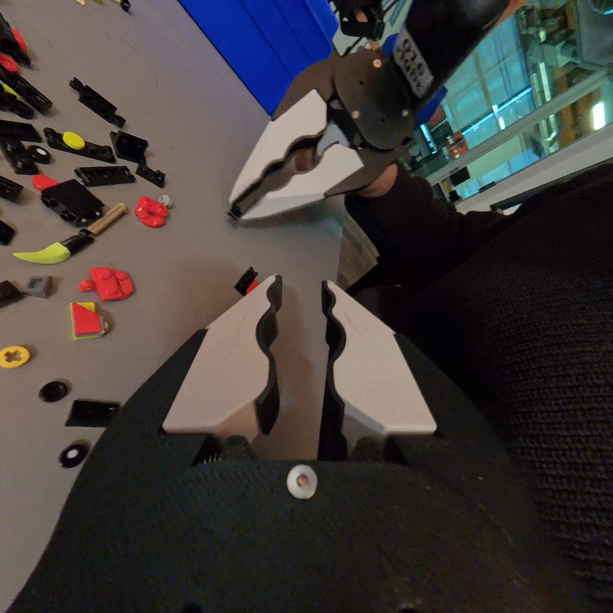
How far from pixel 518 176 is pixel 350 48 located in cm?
196.5

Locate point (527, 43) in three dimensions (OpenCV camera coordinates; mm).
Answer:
(3252, -3872, 3783)

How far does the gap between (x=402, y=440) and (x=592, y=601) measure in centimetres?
14.9

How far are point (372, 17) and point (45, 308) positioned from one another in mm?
1697

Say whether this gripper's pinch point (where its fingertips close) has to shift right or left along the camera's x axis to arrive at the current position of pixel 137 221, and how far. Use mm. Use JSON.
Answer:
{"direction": "left", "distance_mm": 99}

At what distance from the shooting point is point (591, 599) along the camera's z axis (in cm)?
11.3

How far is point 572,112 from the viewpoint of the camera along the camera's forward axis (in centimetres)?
331.3

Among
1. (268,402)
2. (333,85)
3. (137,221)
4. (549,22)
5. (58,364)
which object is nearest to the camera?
(268,402)

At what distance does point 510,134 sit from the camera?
3.333 meters

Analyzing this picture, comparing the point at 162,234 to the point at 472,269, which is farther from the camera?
the point at 472,269

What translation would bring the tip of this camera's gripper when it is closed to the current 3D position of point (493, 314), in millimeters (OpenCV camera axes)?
(154, 21, 60)

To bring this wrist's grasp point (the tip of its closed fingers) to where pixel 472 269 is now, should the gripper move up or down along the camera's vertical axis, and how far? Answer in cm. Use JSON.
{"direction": "up", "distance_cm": 2.4}

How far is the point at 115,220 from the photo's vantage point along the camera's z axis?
142 millimetres

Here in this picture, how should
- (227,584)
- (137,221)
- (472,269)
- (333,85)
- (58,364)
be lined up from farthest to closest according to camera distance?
1. (472,269)
2. (333,85)
3. (137,221)
4. (58,364)
5. (227,584)

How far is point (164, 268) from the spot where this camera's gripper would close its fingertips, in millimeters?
85

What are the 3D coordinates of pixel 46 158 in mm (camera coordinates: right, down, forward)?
(-126, -71, 124)

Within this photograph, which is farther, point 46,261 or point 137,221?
point 137,221

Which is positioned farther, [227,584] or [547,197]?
[547,197]

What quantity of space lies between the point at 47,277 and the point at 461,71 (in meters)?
6.083

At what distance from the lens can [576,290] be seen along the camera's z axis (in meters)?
0.180

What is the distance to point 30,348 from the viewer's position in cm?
10.1

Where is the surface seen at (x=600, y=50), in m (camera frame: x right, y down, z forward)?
(2.964, -2.580, 2.596)

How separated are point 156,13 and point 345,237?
36.6cm

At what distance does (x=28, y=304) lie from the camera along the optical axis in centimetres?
10.5

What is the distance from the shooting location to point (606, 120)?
2.924 meters

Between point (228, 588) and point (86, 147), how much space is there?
19.8 centimetres

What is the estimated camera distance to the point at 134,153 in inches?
6.35
